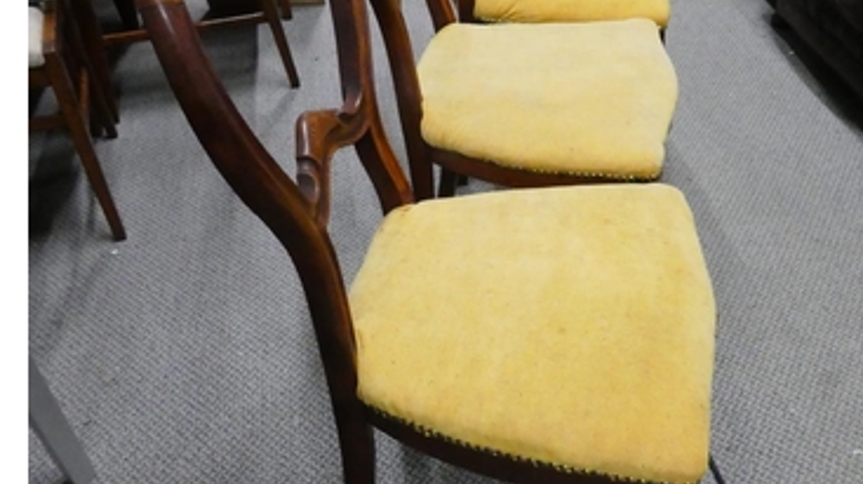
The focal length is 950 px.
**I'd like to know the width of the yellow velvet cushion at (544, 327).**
~39.5 cm

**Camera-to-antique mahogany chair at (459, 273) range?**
~109.1 cm

